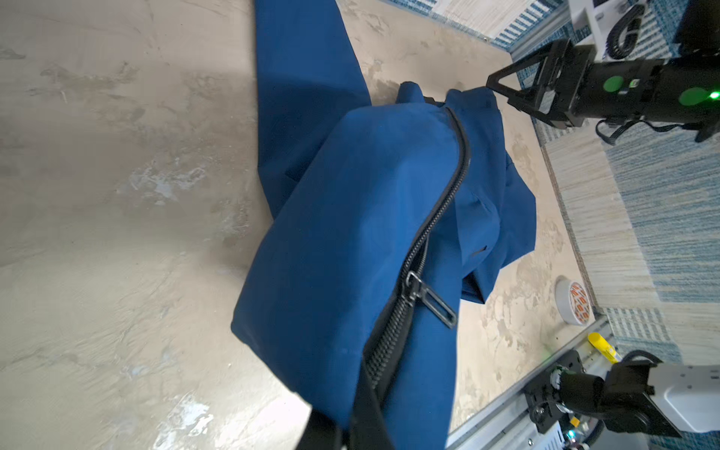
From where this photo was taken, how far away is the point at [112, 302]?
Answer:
22.5 cm.
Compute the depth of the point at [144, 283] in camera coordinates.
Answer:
23.8 cm.
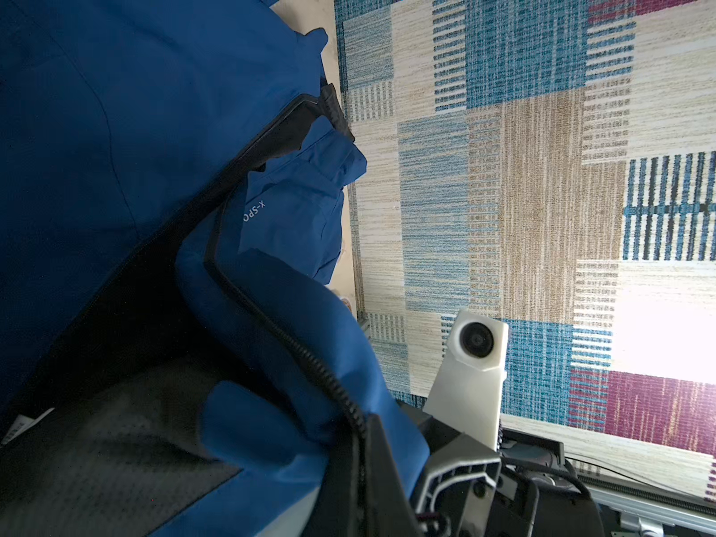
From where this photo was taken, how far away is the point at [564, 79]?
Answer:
50.5 cm.
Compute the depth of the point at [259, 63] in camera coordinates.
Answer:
32.3 cm.
